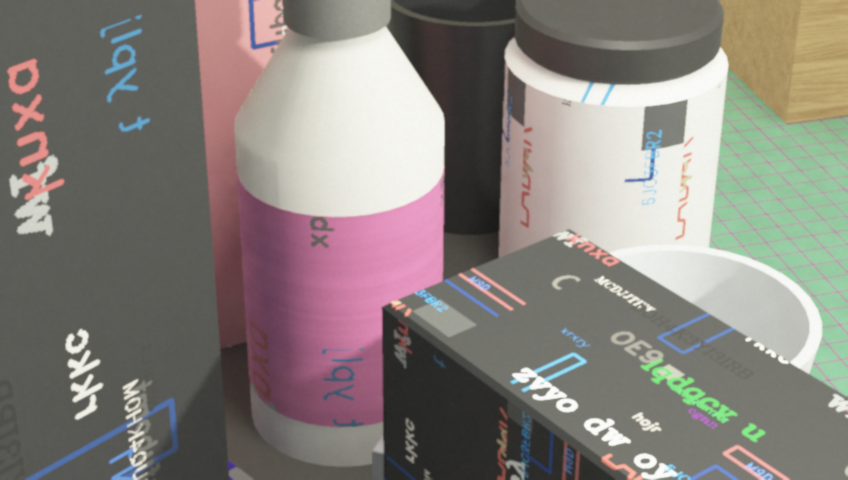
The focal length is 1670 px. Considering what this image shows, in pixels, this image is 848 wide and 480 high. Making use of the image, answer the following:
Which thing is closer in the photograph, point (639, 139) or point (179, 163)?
point (179, 163)

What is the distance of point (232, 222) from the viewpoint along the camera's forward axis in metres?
0.540

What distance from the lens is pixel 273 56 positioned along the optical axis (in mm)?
471

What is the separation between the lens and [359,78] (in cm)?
45.7

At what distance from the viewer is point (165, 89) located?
230mm

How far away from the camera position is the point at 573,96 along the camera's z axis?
0.530 metres

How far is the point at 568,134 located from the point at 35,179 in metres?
0.333

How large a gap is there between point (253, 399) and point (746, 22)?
2086mm

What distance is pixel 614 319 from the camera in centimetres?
24.1

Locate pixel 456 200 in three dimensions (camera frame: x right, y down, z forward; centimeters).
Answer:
(1.2, -1.5, 61.9)

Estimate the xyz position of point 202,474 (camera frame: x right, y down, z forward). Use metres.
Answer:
(-0.035, 0.037, 0.265)

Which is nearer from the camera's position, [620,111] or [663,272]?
[663,272]

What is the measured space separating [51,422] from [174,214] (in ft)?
0.112

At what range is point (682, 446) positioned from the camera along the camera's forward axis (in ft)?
0.709

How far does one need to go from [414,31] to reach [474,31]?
0.022 meters

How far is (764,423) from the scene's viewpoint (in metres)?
0.220
